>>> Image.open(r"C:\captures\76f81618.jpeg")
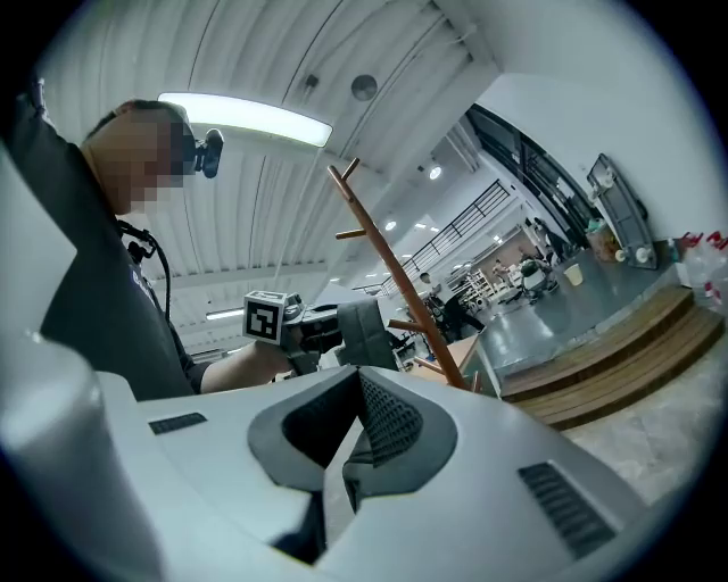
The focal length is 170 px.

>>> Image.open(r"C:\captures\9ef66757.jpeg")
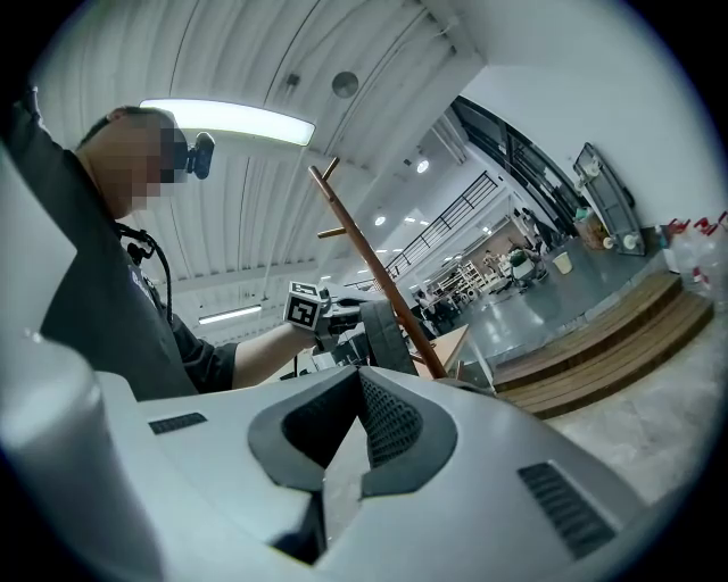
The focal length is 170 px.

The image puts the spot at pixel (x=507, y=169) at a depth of 3.40 metres.
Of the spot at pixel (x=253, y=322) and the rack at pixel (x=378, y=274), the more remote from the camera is the spot at pixel (x=253, y=322).
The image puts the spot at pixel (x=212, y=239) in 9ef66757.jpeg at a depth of 1.64 metres.
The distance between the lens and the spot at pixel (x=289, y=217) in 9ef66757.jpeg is 2.08 metres.
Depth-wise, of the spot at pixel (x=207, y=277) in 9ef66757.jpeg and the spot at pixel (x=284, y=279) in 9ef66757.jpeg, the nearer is the spot at pixel (x=207, y=277) in 9ef66757.jpeg.
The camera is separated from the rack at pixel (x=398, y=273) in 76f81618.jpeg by 0.40 metres.
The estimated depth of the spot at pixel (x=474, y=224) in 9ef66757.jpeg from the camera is 5.28 metres.
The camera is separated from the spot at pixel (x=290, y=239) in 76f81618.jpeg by 2.36 metres.
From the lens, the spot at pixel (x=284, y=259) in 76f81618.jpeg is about 2.70 metres away.
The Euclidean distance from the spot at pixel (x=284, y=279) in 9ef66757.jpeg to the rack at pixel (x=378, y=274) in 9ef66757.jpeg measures 3.23 metres.
